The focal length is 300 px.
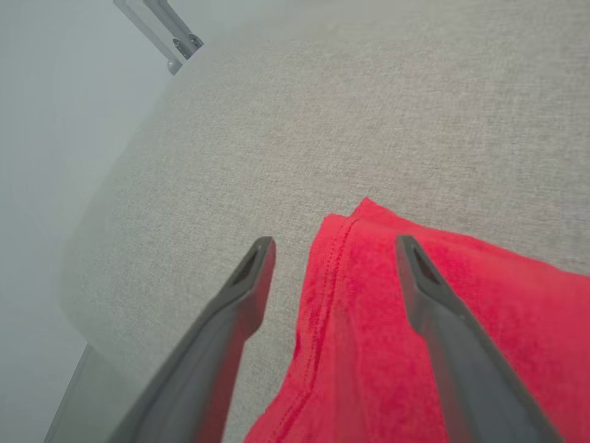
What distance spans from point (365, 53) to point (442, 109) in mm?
112

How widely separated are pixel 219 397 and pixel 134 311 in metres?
0.28

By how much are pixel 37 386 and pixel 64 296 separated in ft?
1.71

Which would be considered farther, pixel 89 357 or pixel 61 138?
pixel 89 357

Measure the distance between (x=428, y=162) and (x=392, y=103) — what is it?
0.220 feet

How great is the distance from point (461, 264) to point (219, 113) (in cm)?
31.5

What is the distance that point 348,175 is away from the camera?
22.8cm

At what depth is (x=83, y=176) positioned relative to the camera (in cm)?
75.9

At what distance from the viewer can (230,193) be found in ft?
0.95

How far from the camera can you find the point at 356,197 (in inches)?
8.48

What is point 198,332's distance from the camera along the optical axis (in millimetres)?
75

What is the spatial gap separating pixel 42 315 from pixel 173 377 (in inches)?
34.27

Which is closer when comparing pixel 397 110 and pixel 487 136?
pixel 487 136

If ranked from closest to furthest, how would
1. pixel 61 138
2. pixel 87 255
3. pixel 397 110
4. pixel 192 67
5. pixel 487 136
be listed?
pixel 487 136 → pixel 397 110 → pixel 87 255 → pixel 192 67 → pixel 61 138

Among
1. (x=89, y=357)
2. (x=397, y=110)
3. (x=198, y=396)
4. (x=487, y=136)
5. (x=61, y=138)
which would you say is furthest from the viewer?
(x=89, y=357)

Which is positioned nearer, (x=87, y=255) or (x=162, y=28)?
(x=87, y=255)

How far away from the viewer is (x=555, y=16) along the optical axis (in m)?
0.20

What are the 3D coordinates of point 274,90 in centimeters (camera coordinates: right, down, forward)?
(-2.2, -14.0, 32.7)

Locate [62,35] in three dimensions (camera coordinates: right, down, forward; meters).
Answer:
(-0.518, -0.413, 0.697)

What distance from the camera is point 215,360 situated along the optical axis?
0.07 metres

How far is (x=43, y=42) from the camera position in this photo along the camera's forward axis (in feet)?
2.20

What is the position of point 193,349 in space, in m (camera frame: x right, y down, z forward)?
(-0.023, 0.029, 0.071)

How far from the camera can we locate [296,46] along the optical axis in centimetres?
35.0
